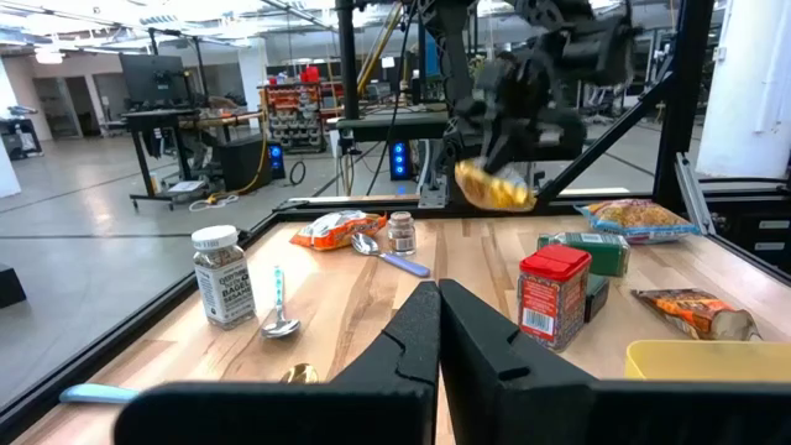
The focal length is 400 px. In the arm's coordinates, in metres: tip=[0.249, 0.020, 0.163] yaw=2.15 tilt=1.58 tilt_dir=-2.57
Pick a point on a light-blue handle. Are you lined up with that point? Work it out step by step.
Light-blue handle: pixel (413, 267)
Spot straight below the gripper: below the image
Gap right in the image: about -0.005 m
Gap up in the image: about 0.409 m
Image right, in the arm's axes = (cos(yaw), sin(yaw)) = (cos(2.15), sin(2.15)) = (-0.547, 0.837)
Image up, in the arm's axes = (-sin(yaw), cos(yaw)) = (-0.837, -0.547)
Move = gap right * image right + gap up * image up = -0.005 * (-0.547, 0.837) + 0.409 * (-0.837, -0.547) = (-0.340, -0.228) m
New position = tip + move = (0.249, 0.020) + (-0.340, -0.228) = (-0.091, -0.208) m
Length of the move = sqrt((-0.340)^2 + (-0.228)^2) = 0.409 m
Lined up (within 0.02 m)? 0.409 >= 0.02, so no
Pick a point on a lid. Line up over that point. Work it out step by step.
Lid: pixel (215, 236)
Spot straight below the gripper: below the image
Gap right in the image: about -0.212 m
Gap up in the image: about 0.297 m
Image right, in the arm's axes = (cos(yaw), sin(yaw)) = (cos(2.15), sin(2.15)) = (-0.547, 0.837)
Image up, in the arm's axes = (-sin(yaw), cos(yaw)) = (-0.837, -0.547)
Move = gap right * image right + gap up * image up = -0.212 * (-0.547, 0.837) + 0.297 * (-0.837, -0.547) = (-0.133, -0.340) m
New position = tip + move = (0.249, 0.020) + (-0.133, -0.340) = (0.116, -0.320) m
Length of the move = sqrt((-0.133)^2 + (-0.340)^2) = 0.365 m
Lined up before the move (within 0.02 m)? 0.365 >= 0.02, so no
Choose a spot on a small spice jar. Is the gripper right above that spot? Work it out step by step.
Small spice jar: pixel (220, 263)
Spot straight below the gripper: below the image
Gap right in the image: about -0.211 m
Gap up in the image: about 0.292 m
Image right, in the arm's axes = (cos(yaw), sin(yaw)) = (cos(2.15), sin(2.15)) = (-0.547, 0.837)
Image up, in the arm's axes = (-sin(yaw), cos(yaw)) = (-0.837, -0.547)
Move = gap right * image right + gap up * image up = -0.211 * (-0.547, 0.837) + 0.292 * (-0.837, -0.547) = (-0.129, -0.336) m
New position = tip + move = (0.249, 0.020) + (-0.129, -0.336) = (0.120, -0.316) m
Length of the move = sqrt((-0.129)^2 + (-0.336)^2) = 0.360 m
Lined up (within 0.02 m)? 0.360 >= 0.02, so no
